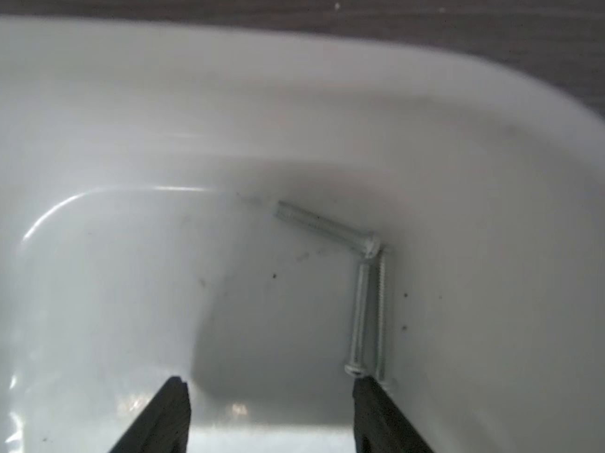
> I'm teleoperating. How do I nudge the gripper in its own frame to get to the small silver screw located at (363, 242)? Reply in plain English.
0.026 m to the right, 0.034 m up and 0.025 m forward, gripper frame.
